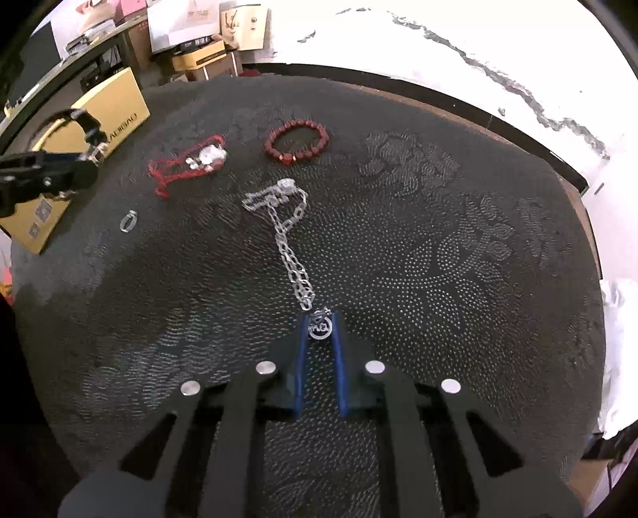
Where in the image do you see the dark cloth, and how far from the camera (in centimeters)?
[439,259], 15.2 centimeters

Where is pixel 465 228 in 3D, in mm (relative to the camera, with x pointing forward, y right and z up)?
(164, 112, 25)

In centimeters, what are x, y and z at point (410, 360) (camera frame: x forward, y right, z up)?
(12.3, 5.1, -5.6)

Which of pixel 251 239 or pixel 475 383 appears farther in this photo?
pixel 251 239

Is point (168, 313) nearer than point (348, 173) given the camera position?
Yes

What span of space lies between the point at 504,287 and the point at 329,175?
0.162m

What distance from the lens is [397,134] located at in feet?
0.721

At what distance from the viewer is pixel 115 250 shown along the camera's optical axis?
16.5 cm

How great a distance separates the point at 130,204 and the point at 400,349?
0.893 ft

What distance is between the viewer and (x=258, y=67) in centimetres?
131.7

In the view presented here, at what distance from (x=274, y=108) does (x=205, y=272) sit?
0.220 metres

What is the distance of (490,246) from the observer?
0.156 meters

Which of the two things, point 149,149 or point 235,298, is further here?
point 149,149

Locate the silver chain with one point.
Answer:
(281,244)

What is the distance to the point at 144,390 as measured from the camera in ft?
0.370

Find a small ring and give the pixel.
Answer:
[128, 220]

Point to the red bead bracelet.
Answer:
(297, 142)

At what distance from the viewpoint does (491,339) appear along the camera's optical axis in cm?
12.4

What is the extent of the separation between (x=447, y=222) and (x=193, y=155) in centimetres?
25.1

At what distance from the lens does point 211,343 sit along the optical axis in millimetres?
130

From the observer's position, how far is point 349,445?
10.2 centimetres

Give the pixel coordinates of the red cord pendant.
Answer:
(188, 163)
